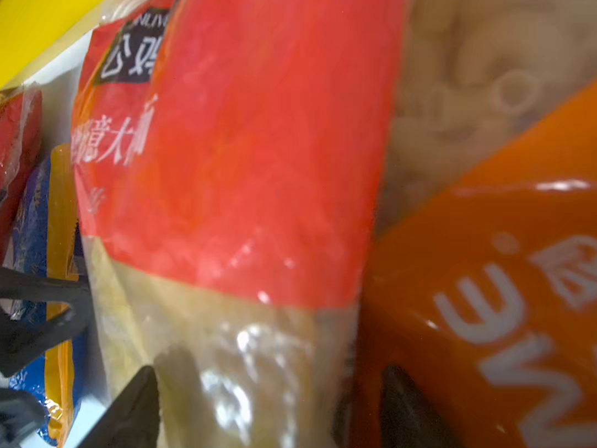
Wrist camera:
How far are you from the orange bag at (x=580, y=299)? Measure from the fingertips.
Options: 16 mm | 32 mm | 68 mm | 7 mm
68 mm
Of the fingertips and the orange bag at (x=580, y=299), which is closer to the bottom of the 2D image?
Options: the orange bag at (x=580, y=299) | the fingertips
the fingertips
